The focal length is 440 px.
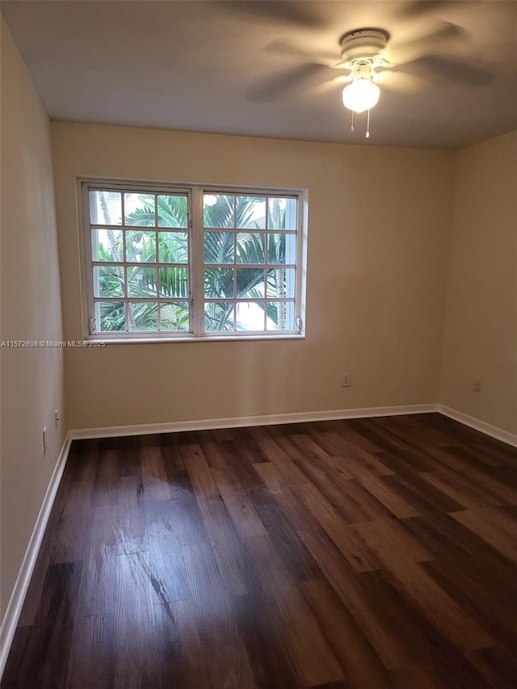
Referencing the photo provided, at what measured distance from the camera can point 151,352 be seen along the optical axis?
140 inches

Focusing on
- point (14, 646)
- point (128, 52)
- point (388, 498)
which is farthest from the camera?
point (388, 498)

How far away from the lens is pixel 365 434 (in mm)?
3664

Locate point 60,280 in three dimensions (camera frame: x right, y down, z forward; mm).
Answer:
(-1465, -471, 3264)

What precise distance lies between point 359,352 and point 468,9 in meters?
2.68

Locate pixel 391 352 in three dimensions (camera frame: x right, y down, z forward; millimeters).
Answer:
(1239, 75, 4121)

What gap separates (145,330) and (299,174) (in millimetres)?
1817

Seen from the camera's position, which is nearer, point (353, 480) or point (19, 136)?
point (19, 136)

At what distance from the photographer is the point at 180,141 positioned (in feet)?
11.1

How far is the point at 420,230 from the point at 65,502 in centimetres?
354

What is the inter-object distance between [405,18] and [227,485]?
8.38 feet

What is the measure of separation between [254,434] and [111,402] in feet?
3.88

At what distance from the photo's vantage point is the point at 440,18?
1818 millimetres

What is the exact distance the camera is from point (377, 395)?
4.16 meters

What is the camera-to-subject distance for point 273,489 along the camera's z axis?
273 centimetres

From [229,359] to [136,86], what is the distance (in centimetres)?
207

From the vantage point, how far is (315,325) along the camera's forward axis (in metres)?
3.89

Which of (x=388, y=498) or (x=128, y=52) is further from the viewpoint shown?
(x=388, y=498)

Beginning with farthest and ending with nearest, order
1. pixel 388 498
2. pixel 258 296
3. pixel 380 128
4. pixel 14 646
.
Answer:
pixel 258 296, pixel 380 128, pixel 388 498, pixel 14 646

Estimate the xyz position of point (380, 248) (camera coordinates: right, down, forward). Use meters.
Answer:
(1.08, -0.86, 3.93)

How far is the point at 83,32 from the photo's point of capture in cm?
193

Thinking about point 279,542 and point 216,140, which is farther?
point 216,140

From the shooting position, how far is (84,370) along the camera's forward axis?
3.45 meters
